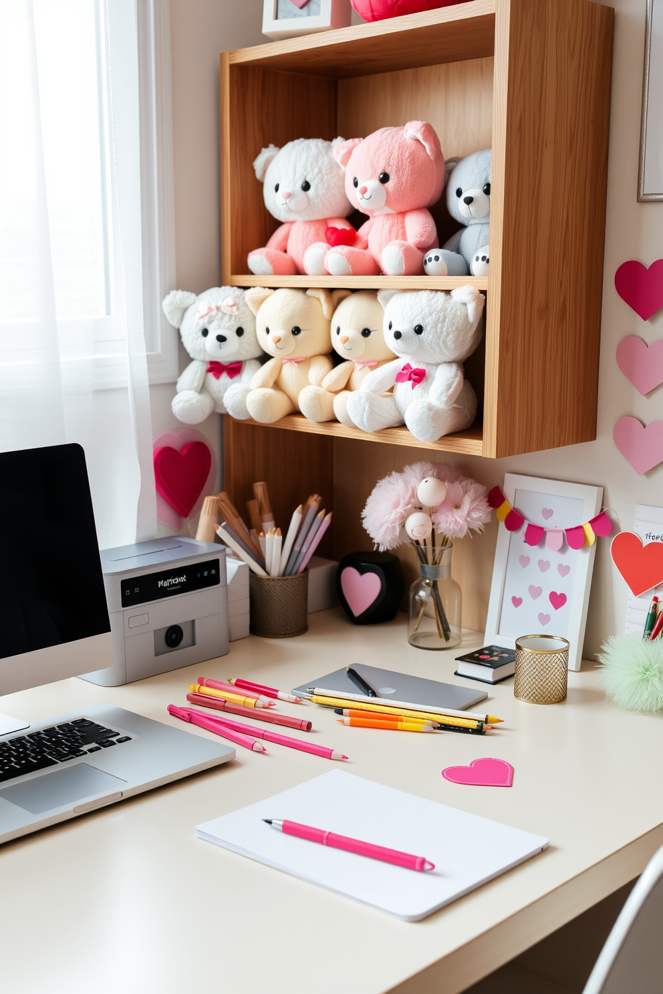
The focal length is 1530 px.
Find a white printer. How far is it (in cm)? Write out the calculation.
Pixel: (164, 606)
Endpoints: (116, 686), (196, 541)
Apparent size = √((196 − 116)² + (686 − 541)²) = 166 px
Actual size ≈ 18.8 cm
Depth = focal length × actual size ÷ apparent size = 1530 × 18.8 ÷ 166 = 173.3 cm
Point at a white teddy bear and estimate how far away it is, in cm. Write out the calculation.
Pixel: (422, 364)
Endpoints: (401, 423), (460, 286)
Apparent size = √((460 − 401)² + (423 − 286)²) = 149 px
Actual size ≈ 16.4 cm
Depth = focal length × actual size ÷ apparent size = 1530 × 16.4 ÷ 149 = 168.4 cm
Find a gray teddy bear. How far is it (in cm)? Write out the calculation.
Pixel: (468, 216)
Endpoints: (455, 275), (477, 152)
Apparent size = √((477 − 455)² + (275 − 152)²) = 125 px
Actual size ≈ 13.8 cm
Depth = focal length × actual size ÷ apparent size = 1530 × 13.8 ÷ 125 = 168.9 cm
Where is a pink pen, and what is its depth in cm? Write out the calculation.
Pixel: (352, 844)
Endpoints: (262, 820), (434, 868)
Apparent size = √((434 − 262)² + (868 − 820)²) = 179 px
Actual size ≈ 15.5 cm
Depth = focal length × actual size ÷ apparent size = 1530 × 15.5 ÷ 179 = 132.5 cm
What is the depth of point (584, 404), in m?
1.72
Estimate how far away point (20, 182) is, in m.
1.67
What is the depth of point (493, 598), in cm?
182.7
